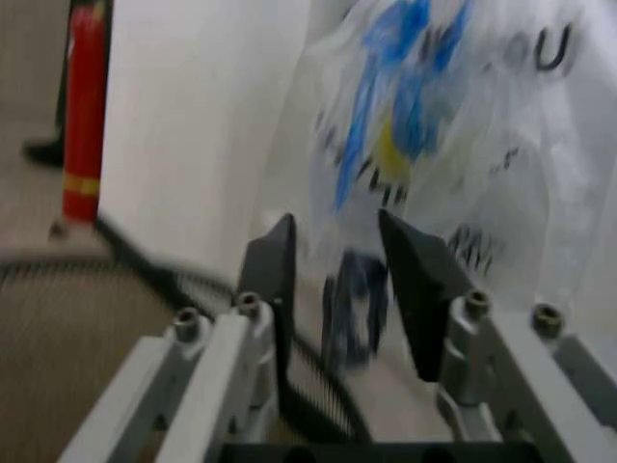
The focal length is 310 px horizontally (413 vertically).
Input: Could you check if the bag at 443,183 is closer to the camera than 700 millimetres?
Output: yes
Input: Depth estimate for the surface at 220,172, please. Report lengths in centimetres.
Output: about 58.6 centimetres
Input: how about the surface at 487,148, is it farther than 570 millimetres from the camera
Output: no
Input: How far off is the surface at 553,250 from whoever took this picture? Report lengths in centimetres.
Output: about 27.0 centimetres
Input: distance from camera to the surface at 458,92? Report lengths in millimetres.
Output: about 331 millimetres
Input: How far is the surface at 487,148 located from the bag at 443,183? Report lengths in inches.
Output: about 1.9 inches
